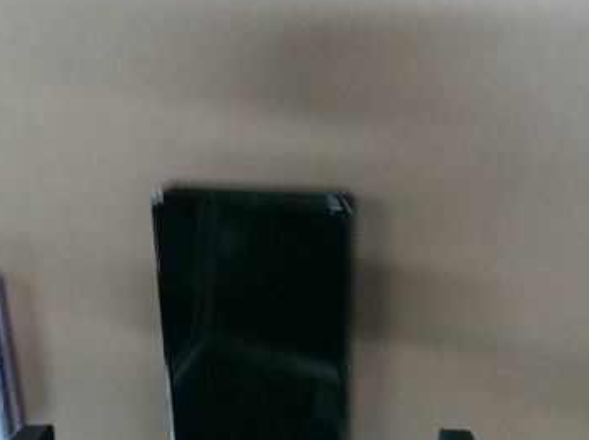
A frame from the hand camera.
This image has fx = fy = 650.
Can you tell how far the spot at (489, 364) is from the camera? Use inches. Approximately 9.0 in.
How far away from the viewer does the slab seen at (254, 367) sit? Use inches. Approximately 9.1 in.
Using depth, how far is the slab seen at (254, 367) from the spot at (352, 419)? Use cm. Approximately 4.6 cm.
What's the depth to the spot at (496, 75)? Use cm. Approximately 19.4 cm.
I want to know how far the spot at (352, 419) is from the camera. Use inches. Approximately 9.8 in.
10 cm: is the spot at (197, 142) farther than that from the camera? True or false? True.
